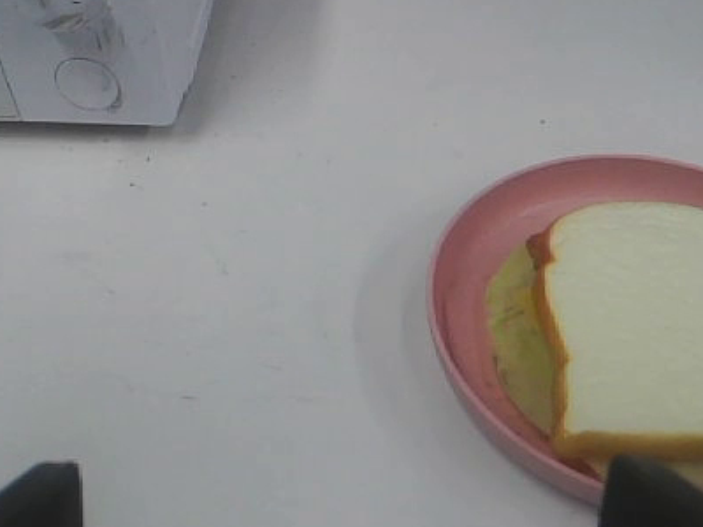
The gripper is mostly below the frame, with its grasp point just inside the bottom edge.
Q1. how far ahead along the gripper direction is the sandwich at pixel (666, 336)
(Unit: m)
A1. Around 0.238 m to go.

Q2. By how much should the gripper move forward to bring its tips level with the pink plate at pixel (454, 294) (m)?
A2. 0.308 m more.

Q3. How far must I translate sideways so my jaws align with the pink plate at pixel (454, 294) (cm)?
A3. Probably 6.4 cm to the right.

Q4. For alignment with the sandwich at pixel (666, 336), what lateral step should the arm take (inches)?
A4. Estimate: 5.6 in to the right.

